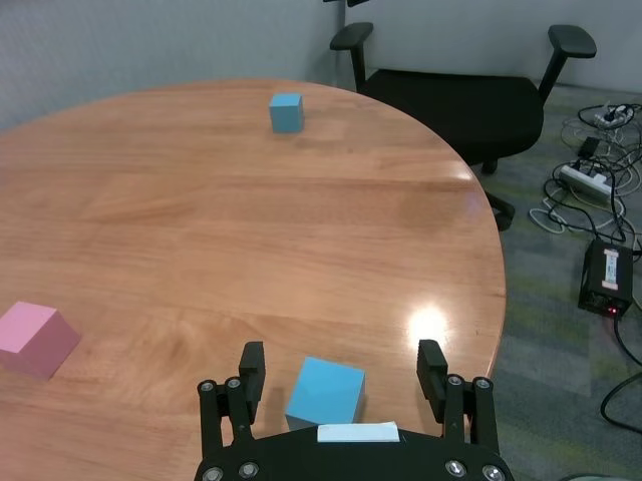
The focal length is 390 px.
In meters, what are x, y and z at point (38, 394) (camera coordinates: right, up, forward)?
(-0.158, -0.085, 0.221)

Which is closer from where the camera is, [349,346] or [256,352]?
[256,352]

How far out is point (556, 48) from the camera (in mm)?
989

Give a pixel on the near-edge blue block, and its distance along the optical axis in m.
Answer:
(325, 393), 0.176 m

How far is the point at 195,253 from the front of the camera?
0.296 meters

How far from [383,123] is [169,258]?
25.9 centimetres

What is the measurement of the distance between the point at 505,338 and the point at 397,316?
97.0cm

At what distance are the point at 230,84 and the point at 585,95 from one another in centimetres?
219.8

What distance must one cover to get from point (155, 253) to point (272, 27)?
867 millimetres

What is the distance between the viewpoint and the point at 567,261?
1239 mm

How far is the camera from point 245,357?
16.2cm

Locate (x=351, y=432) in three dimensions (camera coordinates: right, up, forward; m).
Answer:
(0.010, -0.051, 0.107)

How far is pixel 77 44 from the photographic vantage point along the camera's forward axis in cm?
55.4

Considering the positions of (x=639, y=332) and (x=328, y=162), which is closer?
(x=328, y=162)

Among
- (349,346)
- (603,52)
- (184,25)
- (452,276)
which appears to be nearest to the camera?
(349,346)

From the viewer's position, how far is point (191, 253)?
29.6 centimetres

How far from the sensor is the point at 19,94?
19.78 inches

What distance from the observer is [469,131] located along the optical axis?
103.1 centimetres
